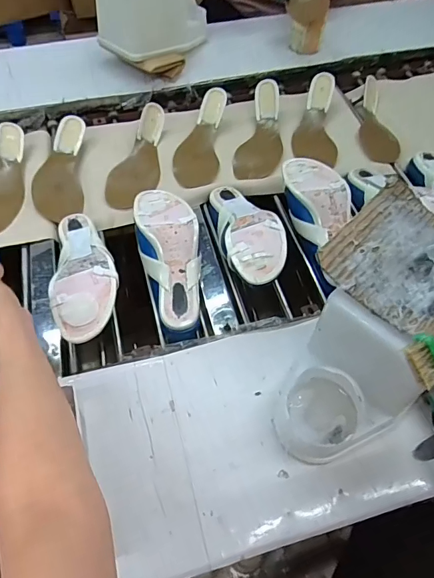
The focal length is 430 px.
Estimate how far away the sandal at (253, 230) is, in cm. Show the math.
Edge pixels: (233, 187), (255, 286)
Actual size ≈ 16.4 cm
Size in pixels = sqrt((255 - 233)^2 + (286 - 187)^2) = 101 px
Distance = focal length * actual size / size in pixels = 430 * 16.4 / 101 = 69.8 cm
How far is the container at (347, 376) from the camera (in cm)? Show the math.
Edge pixels: (389, 324), (295, 458)
Actual size ≈ 17.7 cm
Size in pixels = sqrt((389 - 295)^2 + (458 - 324)^2) = 164 px
Distance = focal length * actual size / size in pixels = 430 * 17.7 / 164 = 46.4 cm
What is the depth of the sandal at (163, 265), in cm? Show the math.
Edge pixels: (159, 189), (181, 341)
Actual size ≈ 23.8 cm
Size in pixels = sqrt((181 - 159)^2 + (341 - 189)^2) = 154 px
Distance = focal length * actual size / size in pixels = 430 * 23.8 / 154 = 66.5 cm
